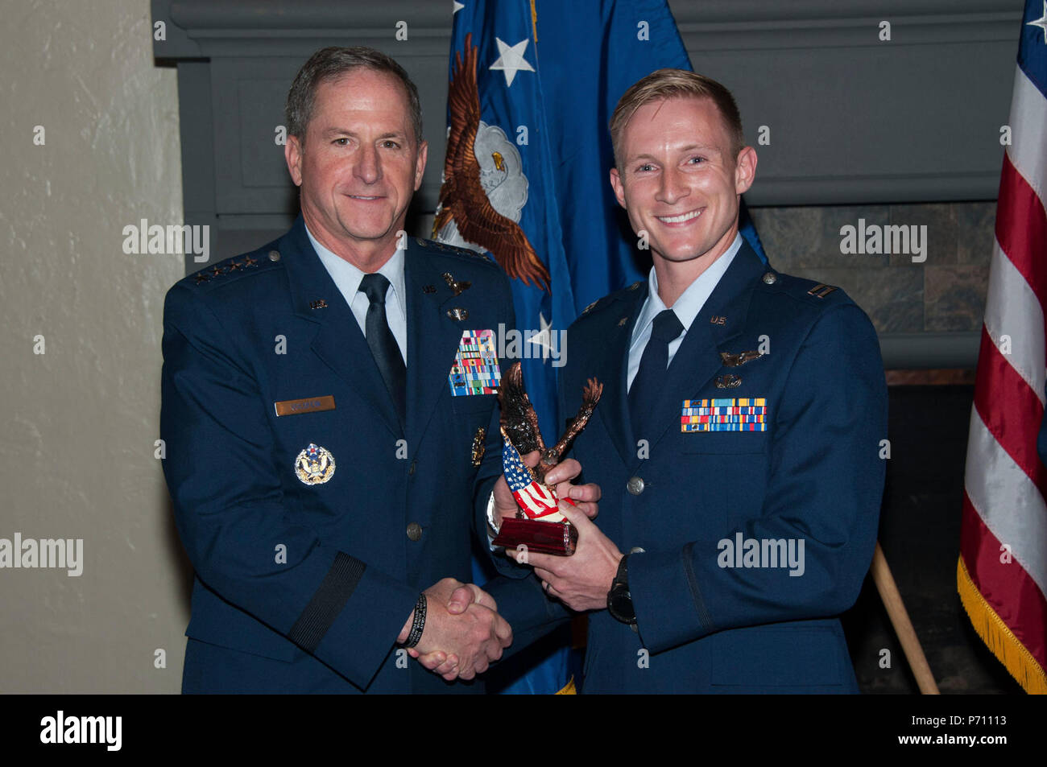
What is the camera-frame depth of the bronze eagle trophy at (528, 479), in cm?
175.0
